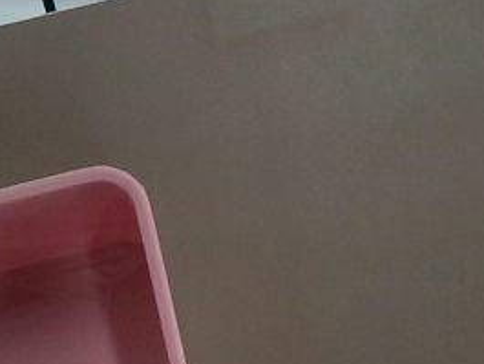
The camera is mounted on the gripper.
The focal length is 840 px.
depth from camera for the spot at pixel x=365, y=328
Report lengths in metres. 0.335m
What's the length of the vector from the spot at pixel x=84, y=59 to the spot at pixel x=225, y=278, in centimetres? 11.0cm
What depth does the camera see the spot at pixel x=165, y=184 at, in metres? 0.345m
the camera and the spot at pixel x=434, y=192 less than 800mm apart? yes
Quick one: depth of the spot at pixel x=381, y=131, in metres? 0.348m
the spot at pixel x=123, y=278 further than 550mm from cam no
